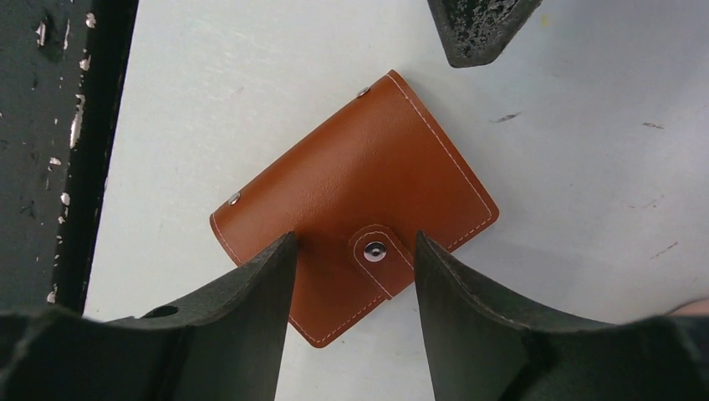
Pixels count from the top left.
Of the spot at pixel (179, 291) and the spot at pixel (236, 346), the lower depth value goes to the spot at pixel (236, 346).
Relative to the camera, the spot at pixel (325, 104) sits at a depth of 0.16 m.
Measured from the camera, the spot at pixel (323, 320) is 0.16 m away.
The spot at pixel (619, 143) lies at a distance from the spot at pixel (323, 320) of about 0.16 m.
